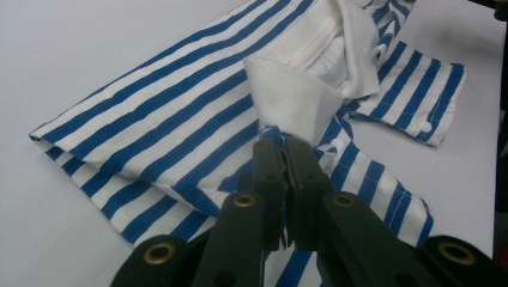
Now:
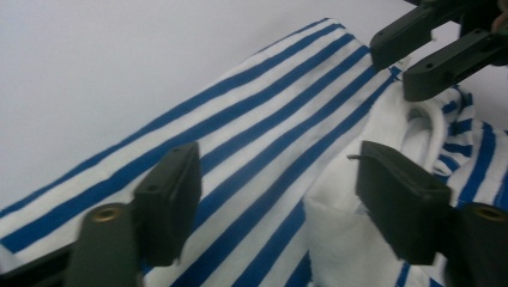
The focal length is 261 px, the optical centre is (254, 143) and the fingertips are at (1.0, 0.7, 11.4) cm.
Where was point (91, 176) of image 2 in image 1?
[99, 97]
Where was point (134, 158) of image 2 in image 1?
[130, 83]
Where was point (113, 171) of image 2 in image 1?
[114, 92]
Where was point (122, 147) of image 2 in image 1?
[121, 78]
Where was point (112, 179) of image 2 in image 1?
[113, 97]
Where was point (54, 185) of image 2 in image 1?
[74, 106]
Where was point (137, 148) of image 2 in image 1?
[132, 78]
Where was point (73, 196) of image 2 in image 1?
[87, 109]
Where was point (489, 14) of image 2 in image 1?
out of view
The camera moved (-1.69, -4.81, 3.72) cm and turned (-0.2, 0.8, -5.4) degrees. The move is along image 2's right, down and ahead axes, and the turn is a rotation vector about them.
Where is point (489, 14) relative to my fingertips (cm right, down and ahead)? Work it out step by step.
In image 1: out of view, so can't triangulate
Depth ≈ 15.5 cm
Right of the camera = (x - centre x) * depth / focal length = (489 - 254) * 15.5 / 261 = 14.0 cm
Down from the camera = (y - centre y) * depth / focal length = (14 - 143) * 15.5 / 261 = -7.7 cm
Offset = (right, down, depth) - fingertips = (14.0, -7.7, 15.5) - (1.0, 0.7, 11.4) = (13.0, -8.4, 4.1) cm
Is that point where the fingertips would close? no
